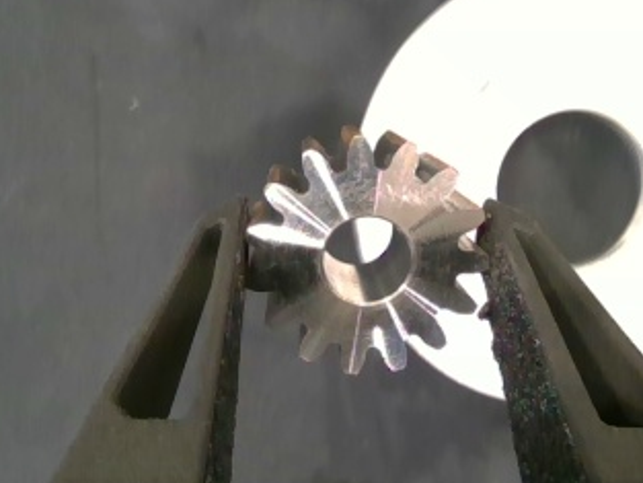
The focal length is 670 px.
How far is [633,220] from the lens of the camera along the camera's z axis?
0.709 feet

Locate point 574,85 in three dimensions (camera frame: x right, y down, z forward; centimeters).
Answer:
(7.7, -4.8, 20.4)

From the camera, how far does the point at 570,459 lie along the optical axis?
7.7cm

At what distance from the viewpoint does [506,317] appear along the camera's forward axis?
0.106m

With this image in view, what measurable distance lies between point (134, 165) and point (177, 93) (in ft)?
0.084

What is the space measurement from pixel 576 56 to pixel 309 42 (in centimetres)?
8.1

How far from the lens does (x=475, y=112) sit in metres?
0.203

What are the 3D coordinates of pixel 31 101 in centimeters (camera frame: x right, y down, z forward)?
(-8.7, -4.2, 19.7)

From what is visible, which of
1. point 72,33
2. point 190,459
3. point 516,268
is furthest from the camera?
point 72,33

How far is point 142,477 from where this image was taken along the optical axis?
0.069 metres

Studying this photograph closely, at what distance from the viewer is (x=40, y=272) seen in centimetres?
20.5

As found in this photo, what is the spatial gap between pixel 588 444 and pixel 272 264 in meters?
0.059

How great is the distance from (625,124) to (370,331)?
133 mm

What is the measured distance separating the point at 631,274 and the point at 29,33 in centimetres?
20.0

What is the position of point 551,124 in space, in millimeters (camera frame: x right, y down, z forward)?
(72, -37, 211)

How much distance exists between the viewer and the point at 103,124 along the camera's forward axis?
20.0 centimetres

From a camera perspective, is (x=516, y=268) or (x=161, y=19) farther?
(x=161, y=19)

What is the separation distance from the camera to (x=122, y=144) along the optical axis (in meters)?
0.201

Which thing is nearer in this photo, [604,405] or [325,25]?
[604,405]

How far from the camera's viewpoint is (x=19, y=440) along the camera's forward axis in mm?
211

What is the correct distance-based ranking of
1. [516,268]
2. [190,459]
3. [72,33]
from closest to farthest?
[190,459] → [516,268] → [72,33]

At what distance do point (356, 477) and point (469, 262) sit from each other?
131mm

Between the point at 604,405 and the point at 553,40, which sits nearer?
the point at 604,405
